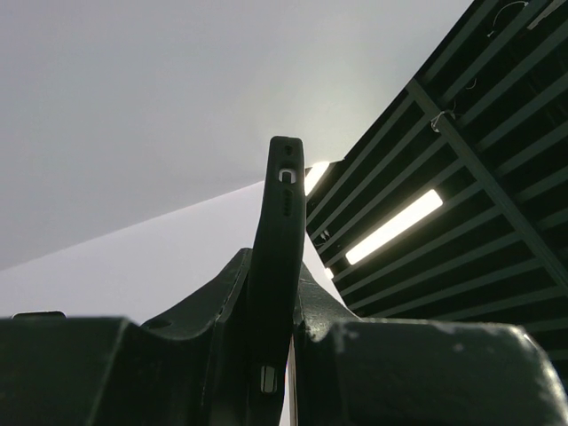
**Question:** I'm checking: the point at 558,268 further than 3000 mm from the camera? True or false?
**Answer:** False

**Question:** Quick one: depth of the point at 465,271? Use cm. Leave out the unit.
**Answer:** 208.1

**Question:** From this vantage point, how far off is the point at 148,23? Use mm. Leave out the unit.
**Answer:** 448

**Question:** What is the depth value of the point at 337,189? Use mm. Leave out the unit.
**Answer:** 2804

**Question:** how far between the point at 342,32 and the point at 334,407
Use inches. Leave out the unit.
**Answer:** 28.0

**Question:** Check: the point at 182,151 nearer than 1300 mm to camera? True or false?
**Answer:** True

